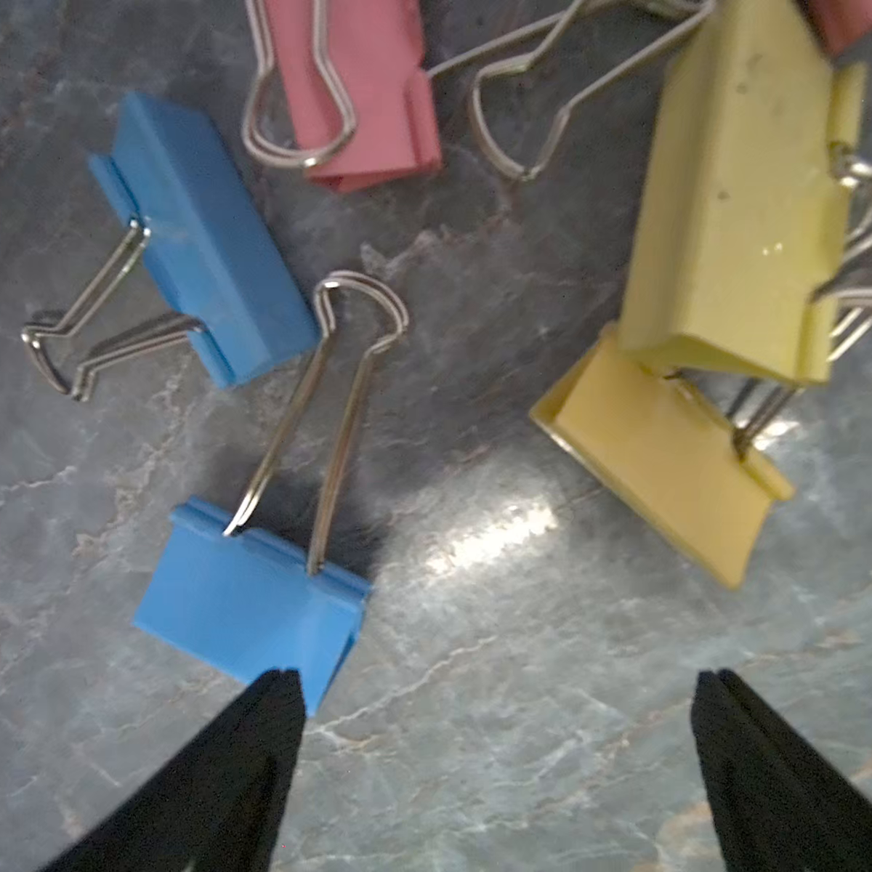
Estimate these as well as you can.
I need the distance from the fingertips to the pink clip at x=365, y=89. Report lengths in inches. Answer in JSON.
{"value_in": 4.3}
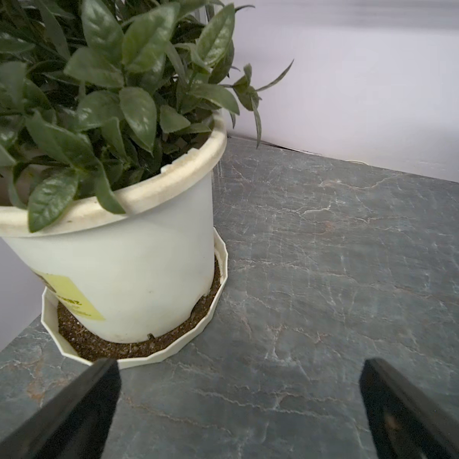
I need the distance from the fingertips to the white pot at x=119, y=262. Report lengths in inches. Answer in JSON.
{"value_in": 3.4}
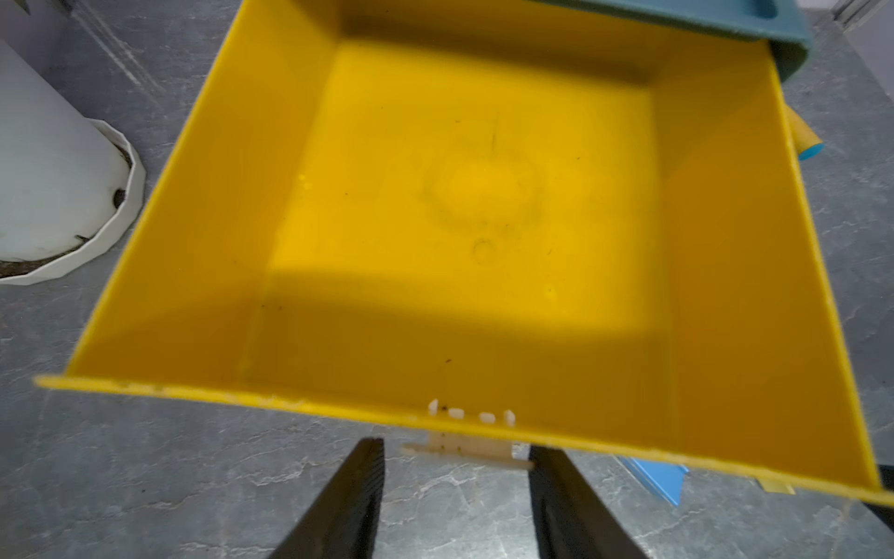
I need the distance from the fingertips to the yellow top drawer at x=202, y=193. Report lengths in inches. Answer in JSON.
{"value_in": 4.1}
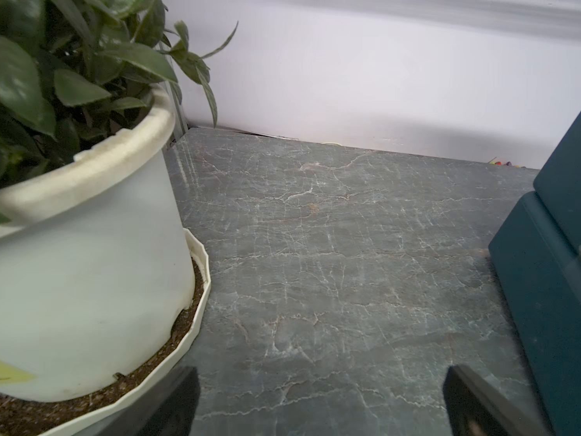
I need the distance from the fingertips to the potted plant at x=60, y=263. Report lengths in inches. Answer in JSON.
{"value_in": 4.5}
